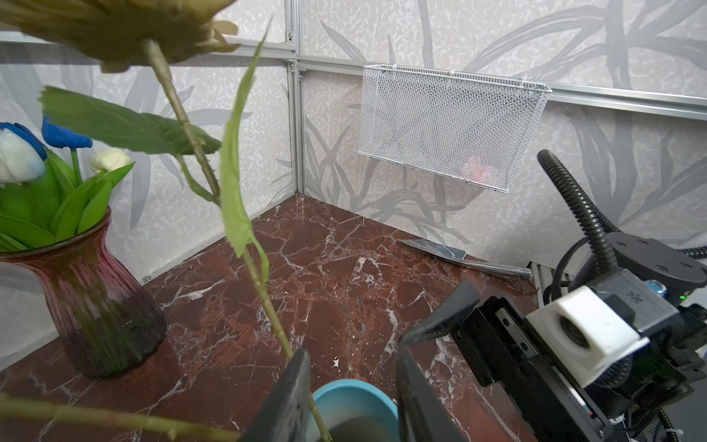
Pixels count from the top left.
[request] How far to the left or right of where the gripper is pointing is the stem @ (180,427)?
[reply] Left by 21.4 centimetres
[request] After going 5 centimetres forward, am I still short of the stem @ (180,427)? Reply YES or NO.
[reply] YES
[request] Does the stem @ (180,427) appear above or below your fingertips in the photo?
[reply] Below
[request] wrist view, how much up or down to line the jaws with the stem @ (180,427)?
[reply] Down by 26.9 centimetres
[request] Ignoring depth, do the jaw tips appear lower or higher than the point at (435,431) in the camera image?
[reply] Higher
